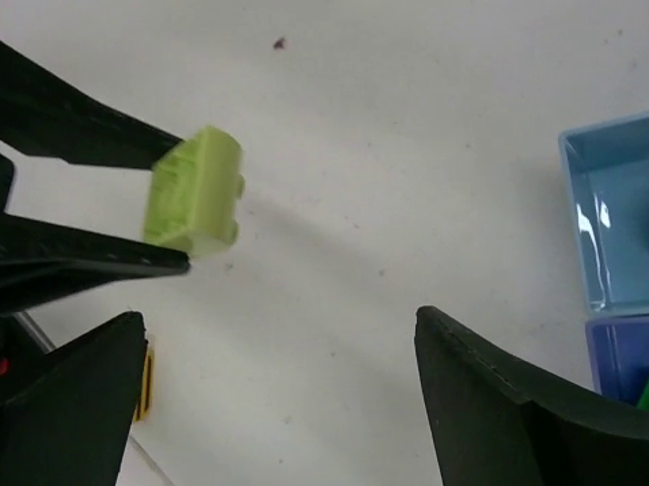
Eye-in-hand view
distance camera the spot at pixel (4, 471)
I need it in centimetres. roughly 7.6 cm
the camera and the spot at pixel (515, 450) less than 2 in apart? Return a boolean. false
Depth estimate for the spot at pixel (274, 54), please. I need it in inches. roughly 15.6 in
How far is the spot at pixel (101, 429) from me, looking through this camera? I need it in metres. roughly 0.113 m
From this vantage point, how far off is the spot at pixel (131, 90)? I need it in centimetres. roughly 48.5 cm
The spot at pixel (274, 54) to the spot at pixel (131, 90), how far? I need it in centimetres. roughly 16.7 cm
